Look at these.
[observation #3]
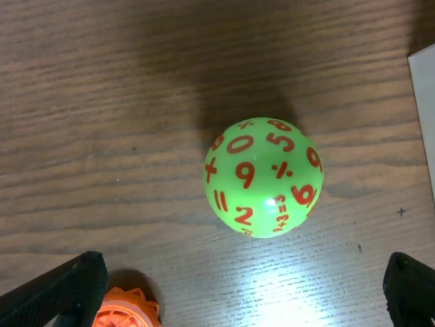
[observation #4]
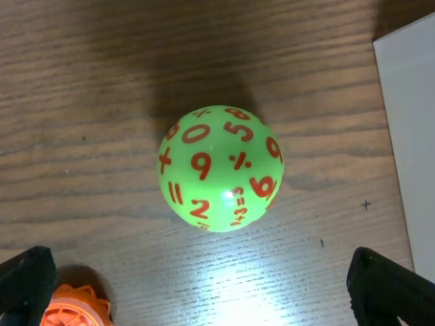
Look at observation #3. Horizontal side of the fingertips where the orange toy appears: left
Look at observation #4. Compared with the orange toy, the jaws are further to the right in the image.
